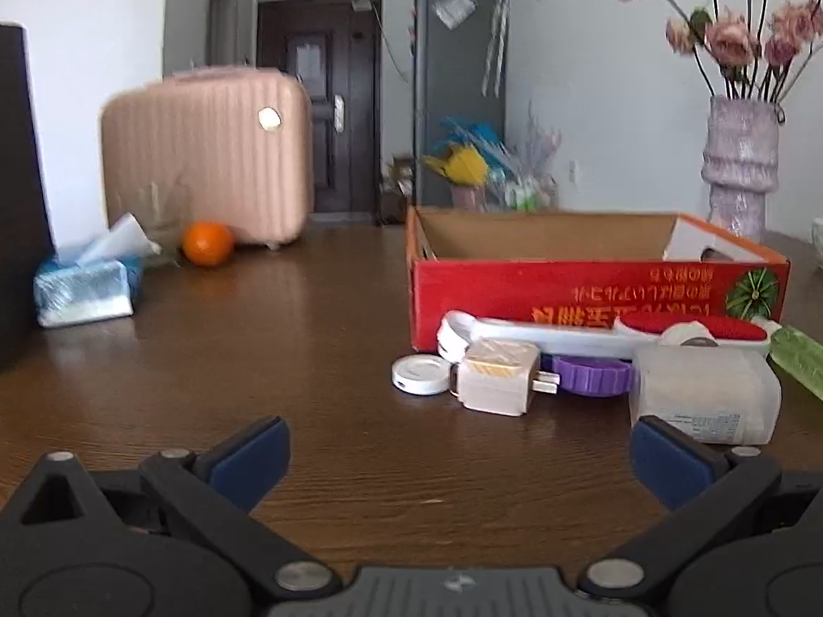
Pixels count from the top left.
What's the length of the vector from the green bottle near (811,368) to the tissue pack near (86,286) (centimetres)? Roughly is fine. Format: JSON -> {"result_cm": 62}
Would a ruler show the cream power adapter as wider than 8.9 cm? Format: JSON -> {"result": false}
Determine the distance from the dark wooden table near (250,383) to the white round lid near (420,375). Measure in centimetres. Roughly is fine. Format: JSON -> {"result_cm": 12}
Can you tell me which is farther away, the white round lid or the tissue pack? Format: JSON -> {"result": "tissue pack"}
